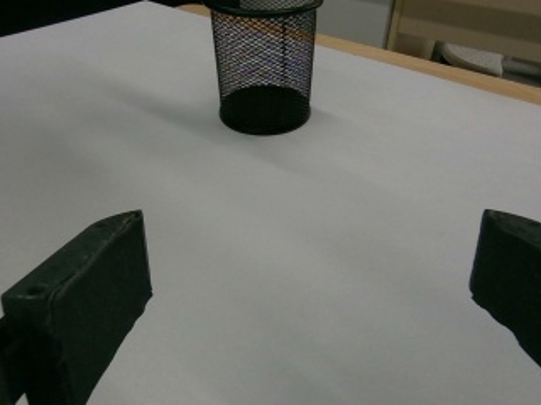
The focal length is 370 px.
> distance from camera to point (357, 71) (inches)?
15.9 in
> I'm wondering how far point (81, 105) is from point (435, 183). Measure in inches.
12.7 in
> Does point (100, 19) lie beyond 11 in of the camera?
yes
> Depth comparison between point (435, 183) and point (323, 124): which is farther?
point (323, 124)
> Taking point (161, 321) as the reference, how far behind it is point (426, 255) in depth (inches)?
1.1 in
> How long would a straight line from point (323, 124) to point (357, 71) be (inches)?
4.8 in
> How far is point (161, 321) located from point (426, 255) (inches)?
5.9 in
> distance camera point (81, 105)
Measure in inches.
13.9 in
